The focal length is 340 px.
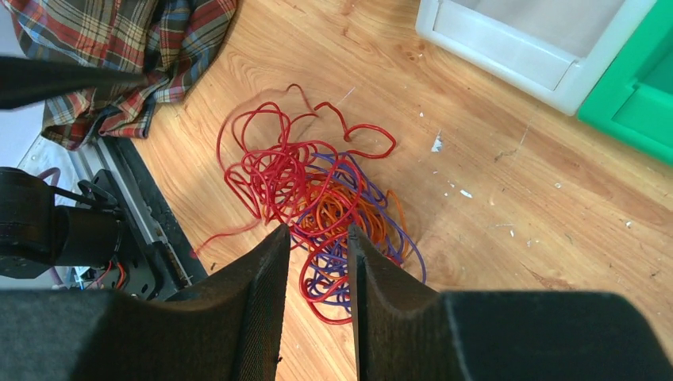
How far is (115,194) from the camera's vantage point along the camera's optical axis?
1.366 feet

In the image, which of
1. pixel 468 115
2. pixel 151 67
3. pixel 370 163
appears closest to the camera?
pixel 468 115

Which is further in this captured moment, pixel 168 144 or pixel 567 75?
pixel 168 144

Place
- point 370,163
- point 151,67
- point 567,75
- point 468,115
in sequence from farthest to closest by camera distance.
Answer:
point 151,67
point 370,163
point 468,115
point 567,75

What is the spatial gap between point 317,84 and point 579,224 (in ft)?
0.75

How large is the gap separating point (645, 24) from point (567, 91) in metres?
0.04

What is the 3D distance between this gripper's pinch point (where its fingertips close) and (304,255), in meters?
0.14

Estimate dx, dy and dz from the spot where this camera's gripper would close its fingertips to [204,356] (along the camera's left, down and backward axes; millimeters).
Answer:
(15, 7, 95)

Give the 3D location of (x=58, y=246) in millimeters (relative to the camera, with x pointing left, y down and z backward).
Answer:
(269, 57, -330)

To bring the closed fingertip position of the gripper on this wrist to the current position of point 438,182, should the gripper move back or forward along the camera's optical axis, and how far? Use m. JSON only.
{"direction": "forward", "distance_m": 0.096}

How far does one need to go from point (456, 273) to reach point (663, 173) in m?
0.13

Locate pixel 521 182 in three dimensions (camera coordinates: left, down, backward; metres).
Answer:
(-0.122, -0.004, -0.220)

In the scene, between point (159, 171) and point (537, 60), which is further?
point (159, 171)

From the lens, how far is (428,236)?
240 mm

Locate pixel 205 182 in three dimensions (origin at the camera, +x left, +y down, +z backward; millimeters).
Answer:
(133, -7, -356)

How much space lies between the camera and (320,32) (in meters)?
0.33

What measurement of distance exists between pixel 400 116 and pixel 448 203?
0.08m

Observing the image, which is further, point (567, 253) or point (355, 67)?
point (355, 67)

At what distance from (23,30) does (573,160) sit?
559 mm

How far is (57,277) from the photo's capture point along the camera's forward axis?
0.42 meters

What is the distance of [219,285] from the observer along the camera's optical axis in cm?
8.1

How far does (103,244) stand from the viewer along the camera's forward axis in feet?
1.19

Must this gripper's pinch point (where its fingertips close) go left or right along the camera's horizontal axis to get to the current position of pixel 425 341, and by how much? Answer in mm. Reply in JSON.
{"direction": "right", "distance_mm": 16}

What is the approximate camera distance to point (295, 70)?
13.03 inches

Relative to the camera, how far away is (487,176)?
231 mm

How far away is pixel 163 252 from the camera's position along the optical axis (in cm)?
36.6

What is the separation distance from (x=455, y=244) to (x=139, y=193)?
1.199 ft
